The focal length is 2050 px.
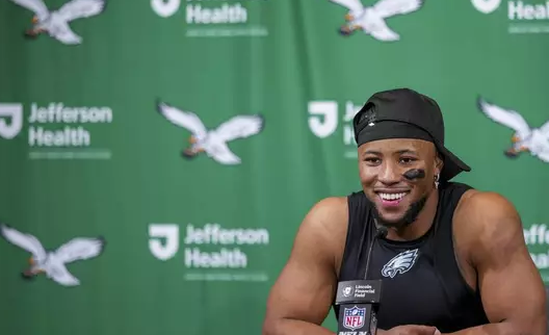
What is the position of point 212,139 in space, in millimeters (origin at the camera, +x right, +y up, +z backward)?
(-255, 113, -8441)

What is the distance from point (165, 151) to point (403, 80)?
1044 mm

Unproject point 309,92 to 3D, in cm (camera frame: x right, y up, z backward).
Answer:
(14, 31, -832)

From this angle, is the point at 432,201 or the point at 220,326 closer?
the point at 432,201

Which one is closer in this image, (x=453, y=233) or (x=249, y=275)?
(x=453, y=233)

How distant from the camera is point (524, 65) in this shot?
8.14 m

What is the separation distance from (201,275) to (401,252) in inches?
116

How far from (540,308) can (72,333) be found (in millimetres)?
3728

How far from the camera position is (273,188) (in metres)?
8.34

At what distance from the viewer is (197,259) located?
27.5 ft

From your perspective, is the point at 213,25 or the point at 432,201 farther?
the point at 213,25

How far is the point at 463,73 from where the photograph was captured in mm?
8199

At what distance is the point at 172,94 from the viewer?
8.52 metres

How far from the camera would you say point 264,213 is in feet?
27.3

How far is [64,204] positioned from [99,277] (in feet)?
1.12

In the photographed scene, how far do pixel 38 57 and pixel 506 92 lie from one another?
2.01 metres

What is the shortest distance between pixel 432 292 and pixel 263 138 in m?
3.08

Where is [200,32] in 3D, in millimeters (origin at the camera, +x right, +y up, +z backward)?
(-308, 557, -8484)

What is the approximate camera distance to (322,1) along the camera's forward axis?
27.4ft

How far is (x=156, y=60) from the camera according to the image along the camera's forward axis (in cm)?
856

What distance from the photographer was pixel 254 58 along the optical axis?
8403mm
